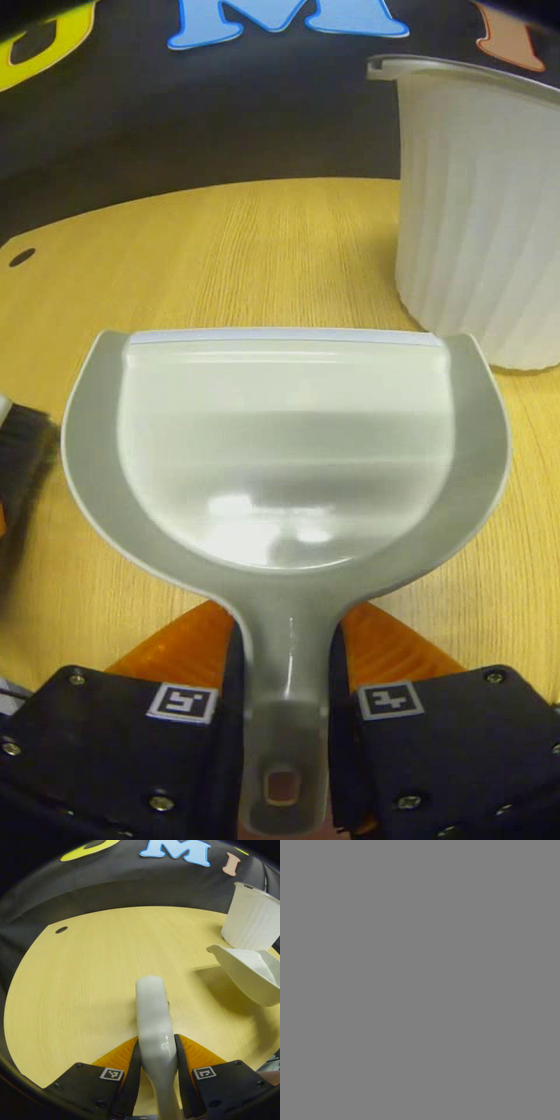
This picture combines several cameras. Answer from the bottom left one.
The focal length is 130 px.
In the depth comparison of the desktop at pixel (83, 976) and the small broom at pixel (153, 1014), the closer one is the small broom.
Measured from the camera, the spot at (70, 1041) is 7.3 inches away.
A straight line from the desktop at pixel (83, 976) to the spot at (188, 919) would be 19.7 inches long.
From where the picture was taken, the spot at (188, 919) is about 18.6 inches away.
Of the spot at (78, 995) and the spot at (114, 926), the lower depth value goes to the spot at (78, 995).
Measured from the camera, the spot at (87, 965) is 11.8 inches away.
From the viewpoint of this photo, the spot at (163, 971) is 11.2 inches away.
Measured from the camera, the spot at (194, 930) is 16.2 inches away.
